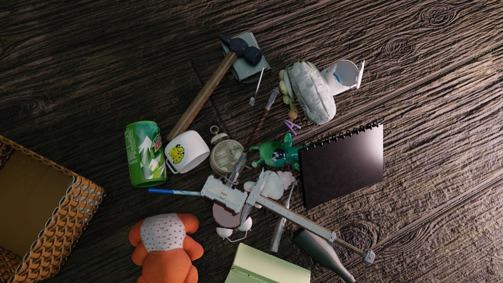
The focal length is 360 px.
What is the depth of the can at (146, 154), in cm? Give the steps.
Edges: (140, 121), (150, 186)
Physical size ≈ 15.8 cm
Size in the image = √((150 - 140)² + (186 - 121)²) = 66 px
Distance from the camera = focal length · physical size / size in the image = 360 · 15.8 / 66 = 86.2 cm
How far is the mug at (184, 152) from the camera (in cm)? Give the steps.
Edges: (167, 165), (203, 139)
Physical size ≈ 10.7 cm
Size in the image = √((203 - 167)² + (165 - 139)²) = 44 px
Distance from the camera = focal length · physical size / size in the image = 360 · 10.7 / 44 = 87.5 cm
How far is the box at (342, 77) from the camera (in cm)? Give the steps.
Edges: (320, 72), (363, 72)
Physical size ≈ 10.9 cm
Size in the image = 363 - 320 = 43 px
Distance from the camera = focal length · physical size / size in the image = 360 · 10.9 / 43 = 91.3 cm
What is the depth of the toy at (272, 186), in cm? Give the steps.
Edges: (244, 182), (288, 187)
Physical size ≈ 11.0 cm
Size in the image = √((288 - 244)² + (187 - 182)²) = 44 px
Distance from the camera = focal length · physical size / size in the image = 360 · 11.0 / 44 = 90.0 cm
